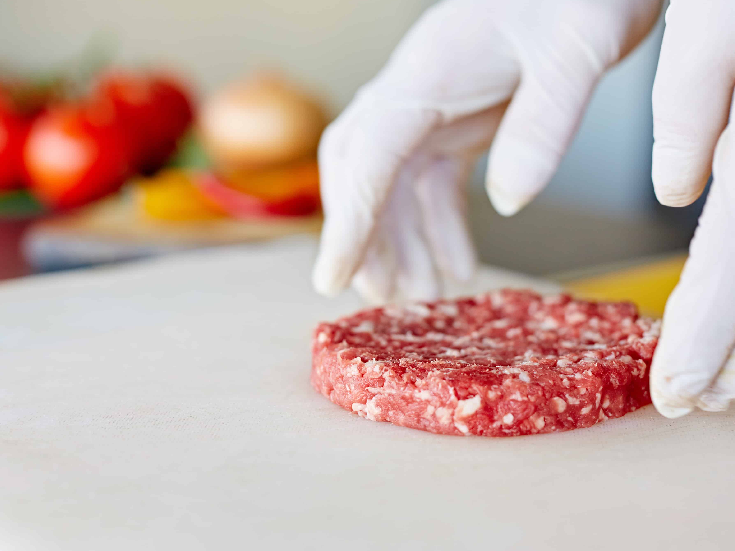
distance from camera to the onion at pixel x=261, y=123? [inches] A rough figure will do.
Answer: 36 in.
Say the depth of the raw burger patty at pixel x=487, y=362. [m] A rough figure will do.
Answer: 0.57 m.
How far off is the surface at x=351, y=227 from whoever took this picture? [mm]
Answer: 616 mm.
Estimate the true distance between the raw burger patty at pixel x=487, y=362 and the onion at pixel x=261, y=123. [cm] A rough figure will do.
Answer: 39 cm.
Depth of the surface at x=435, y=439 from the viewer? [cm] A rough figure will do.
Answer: 55 cm.
